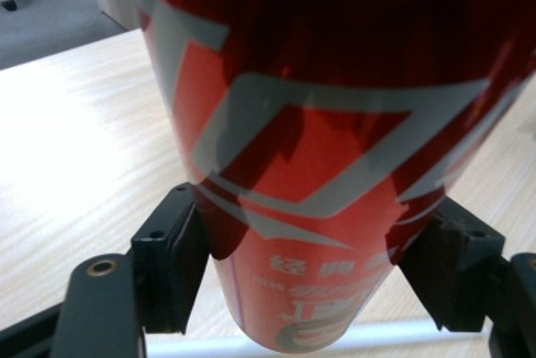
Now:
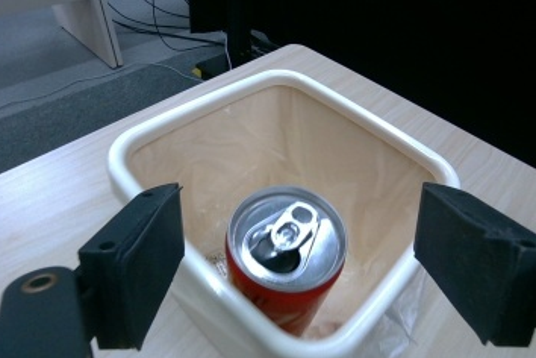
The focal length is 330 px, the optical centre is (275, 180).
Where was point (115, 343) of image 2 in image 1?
on the gripper
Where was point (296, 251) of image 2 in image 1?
out of view
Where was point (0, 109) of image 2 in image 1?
hidden
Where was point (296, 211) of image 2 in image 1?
out of view
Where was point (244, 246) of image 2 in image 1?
out of view
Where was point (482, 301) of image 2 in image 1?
on the gripper
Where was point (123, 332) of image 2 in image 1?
on the gripper
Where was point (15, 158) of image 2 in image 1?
hidden
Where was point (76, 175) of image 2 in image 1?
[121, 55]
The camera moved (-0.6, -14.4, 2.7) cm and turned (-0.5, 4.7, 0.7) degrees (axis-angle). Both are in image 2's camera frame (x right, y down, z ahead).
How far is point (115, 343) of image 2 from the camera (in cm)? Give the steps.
Match in image 1: it moves with the camera, so can't triangulate
Depth by eye ≈ 6.8 cm
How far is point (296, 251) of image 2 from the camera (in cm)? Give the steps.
Match in image 1: out of view, so can't triangulate
Depth by eye ≈ 14.6 cm
